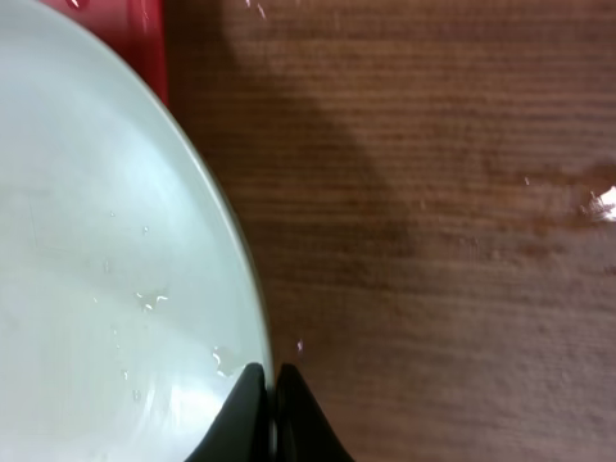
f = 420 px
farther from viewpoint the spot at pixel (503, 392) vs the aqua plate at (57, 257): spot at pixel (503, 392)
the spot at pixel (370, 216) camera distance (metres): 0.126
the spot at pixel (235, 188) z-depth (metres): 0.127
the spot at pixel (501, 145) range from camera (metres): 0.118
estimated 3D distance, the spot at pixel (235, 188) to the aqua plate at (57, 257) (metres): 0.055
distance camera to the spot at pixel (9, 84) (metres): 0.101
